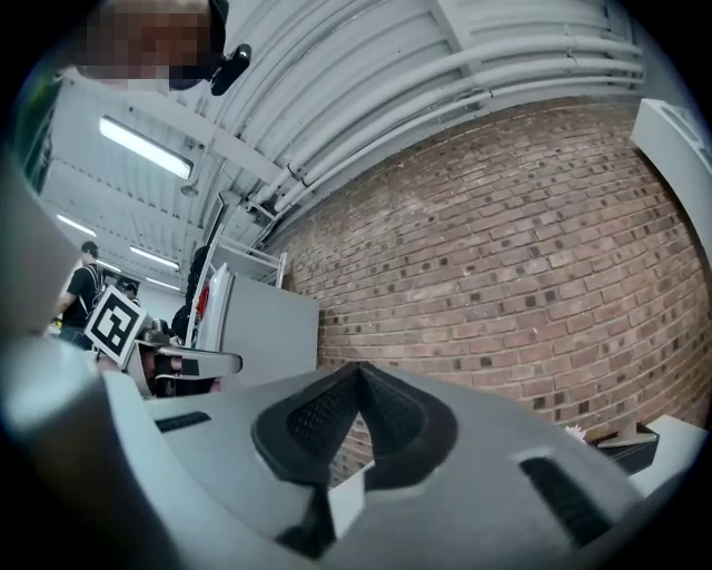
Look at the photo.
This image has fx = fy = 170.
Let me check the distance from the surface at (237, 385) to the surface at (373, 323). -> 65.1 cm.
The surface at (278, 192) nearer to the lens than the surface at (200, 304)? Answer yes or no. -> No.
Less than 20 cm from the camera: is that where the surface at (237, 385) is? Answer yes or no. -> No.
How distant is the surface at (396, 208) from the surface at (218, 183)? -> 226.5 cm.
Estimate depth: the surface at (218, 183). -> 160.2 cm.
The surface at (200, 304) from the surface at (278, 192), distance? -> 140.6 cm.
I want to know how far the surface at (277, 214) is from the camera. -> 168.4 cm.
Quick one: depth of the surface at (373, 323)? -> 80.3 cm.
